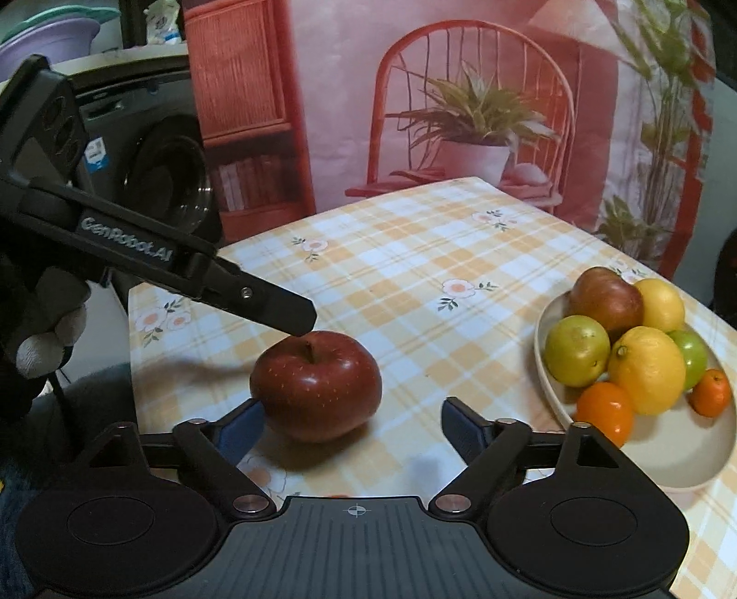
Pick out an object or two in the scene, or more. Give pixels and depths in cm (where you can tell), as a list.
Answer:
- cream bowl [682,461]
- dark red apple [318,383]: 14.5 cm

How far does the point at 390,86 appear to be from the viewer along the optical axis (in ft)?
1.657

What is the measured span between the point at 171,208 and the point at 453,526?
122.0 cm

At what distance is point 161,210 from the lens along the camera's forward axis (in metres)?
0.938

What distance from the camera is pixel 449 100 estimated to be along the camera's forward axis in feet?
1.679

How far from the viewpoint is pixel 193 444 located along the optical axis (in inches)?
2.99

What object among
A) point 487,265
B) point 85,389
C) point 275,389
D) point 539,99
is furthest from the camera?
point 539,99

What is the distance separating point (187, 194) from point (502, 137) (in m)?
0.971

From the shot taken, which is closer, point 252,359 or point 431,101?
point 252,359

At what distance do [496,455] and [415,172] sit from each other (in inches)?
25.08

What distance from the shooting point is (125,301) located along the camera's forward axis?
2.748ft

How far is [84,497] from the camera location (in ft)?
0.146

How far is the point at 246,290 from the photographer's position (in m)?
0.138

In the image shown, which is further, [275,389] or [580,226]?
[580,226]

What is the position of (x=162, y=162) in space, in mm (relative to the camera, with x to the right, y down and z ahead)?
(-597, -502, 878)

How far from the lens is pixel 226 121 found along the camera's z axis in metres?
0.540

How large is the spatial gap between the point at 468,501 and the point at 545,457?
0.040m

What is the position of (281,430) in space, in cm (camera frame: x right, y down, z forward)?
(-3.3, 5.0, 15.1)
